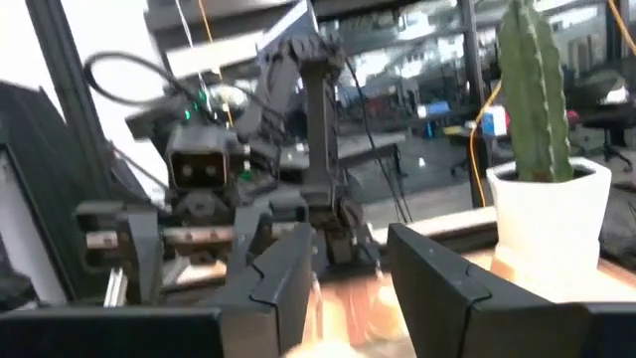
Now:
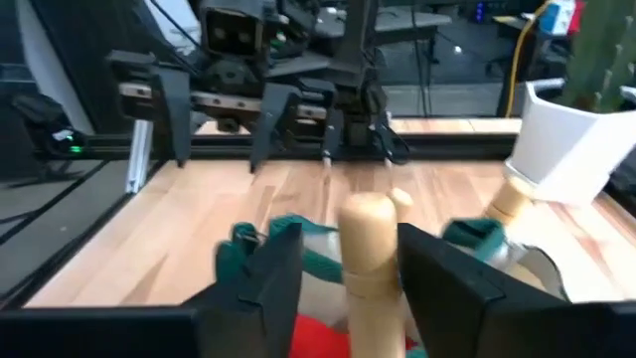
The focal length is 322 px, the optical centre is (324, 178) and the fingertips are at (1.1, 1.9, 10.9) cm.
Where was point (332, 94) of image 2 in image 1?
[304, 210]
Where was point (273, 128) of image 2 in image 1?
[248, 251]
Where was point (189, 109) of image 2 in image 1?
[159, 249]
